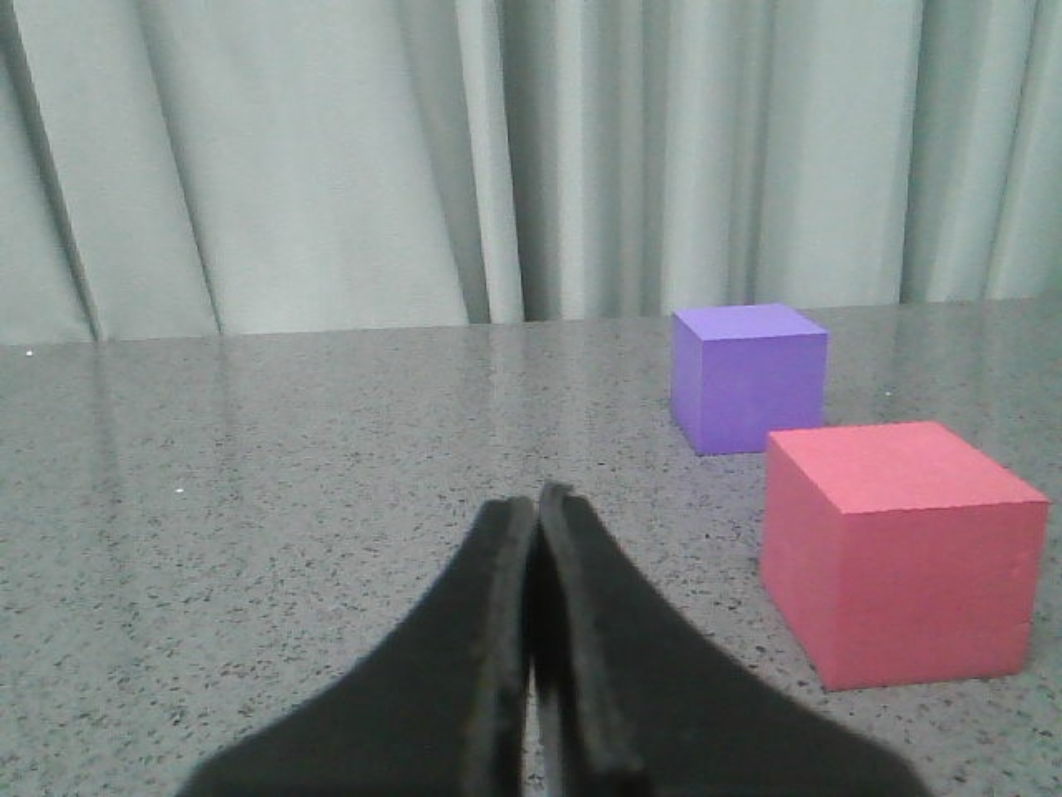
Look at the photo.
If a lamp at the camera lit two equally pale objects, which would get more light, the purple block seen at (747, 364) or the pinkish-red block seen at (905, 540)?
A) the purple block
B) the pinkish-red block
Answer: B
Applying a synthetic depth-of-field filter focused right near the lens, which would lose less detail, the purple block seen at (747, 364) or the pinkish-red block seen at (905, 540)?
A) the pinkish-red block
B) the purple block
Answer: A
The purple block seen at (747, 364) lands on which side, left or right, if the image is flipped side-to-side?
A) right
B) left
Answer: B
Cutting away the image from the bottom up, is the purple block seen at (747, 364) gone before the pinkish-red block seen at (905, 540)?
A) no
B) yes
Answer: A
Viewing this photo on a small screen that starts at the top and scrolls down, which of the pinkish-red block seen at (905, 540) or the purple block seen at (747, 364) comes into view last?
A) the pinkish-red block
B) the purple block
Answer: A
